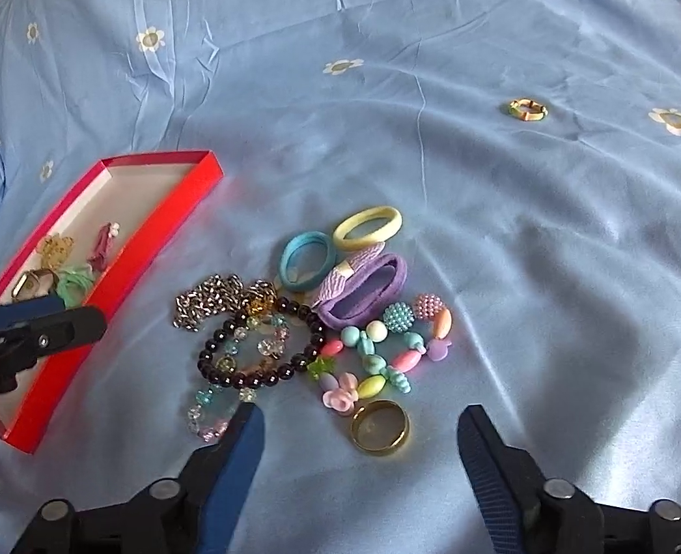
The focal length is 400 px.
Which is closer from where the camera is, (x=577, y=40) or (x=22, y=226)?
(x=577, y=40)

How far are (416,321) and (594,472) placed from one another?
9.8 centimetres

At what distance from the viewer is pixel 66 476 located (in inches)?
6.64

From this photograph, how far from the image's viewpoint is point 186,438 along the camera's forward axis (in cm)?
16.6

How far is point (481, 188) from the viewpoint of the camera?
0.727 feet

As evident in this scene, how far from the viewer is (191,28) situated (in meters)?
0.479

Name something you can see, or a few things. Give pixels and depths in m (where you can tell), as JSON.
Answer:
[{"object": "red box", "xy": [153, 245], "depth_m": 0.285}, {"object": "small gold ring", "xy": [527, 108]}]

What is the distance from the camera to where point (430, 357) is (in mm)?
160

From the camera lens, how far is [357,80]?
0.361 meters

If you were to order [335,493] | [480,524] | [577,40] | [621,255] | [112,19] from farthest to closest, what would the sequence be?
[112,19], [577,40], [621,255], [335,493], [480,524]

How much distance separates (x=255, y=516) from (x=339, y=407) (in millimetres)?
56

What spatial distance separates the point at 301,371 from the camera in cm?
17.7

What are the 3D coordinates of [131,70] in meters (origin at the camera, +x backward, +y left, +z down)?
(-0.504, 0.326, -0.326)

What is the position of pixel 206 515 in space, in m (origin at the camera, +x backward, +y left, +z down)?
(-0.066, 0.027, 0.047)

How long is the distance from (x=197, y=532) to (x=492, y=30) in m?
0.473

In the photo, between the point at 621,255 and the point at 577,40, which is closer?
the point at 621,255

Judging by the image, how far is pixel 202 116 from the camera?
0.427 metres

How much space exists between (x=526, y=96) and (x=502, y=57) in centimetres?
8.6
